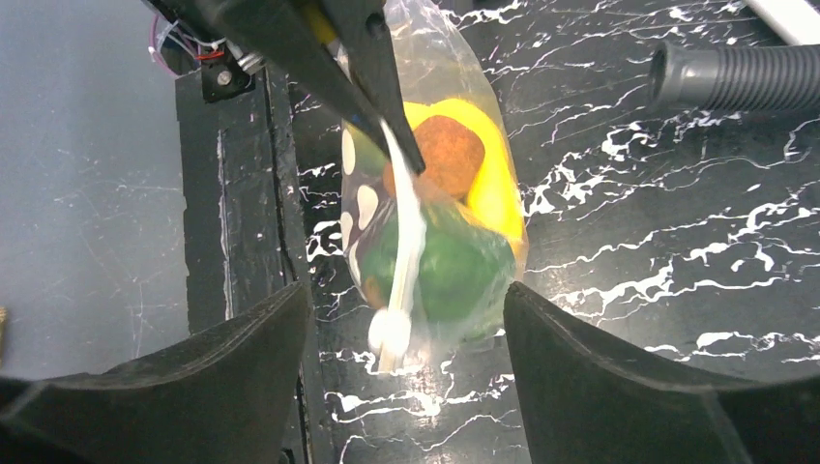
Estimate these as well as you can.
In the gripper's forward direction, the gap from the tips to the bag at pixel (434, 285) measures 1.8 cm.
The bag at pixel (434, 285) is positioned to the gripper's right.
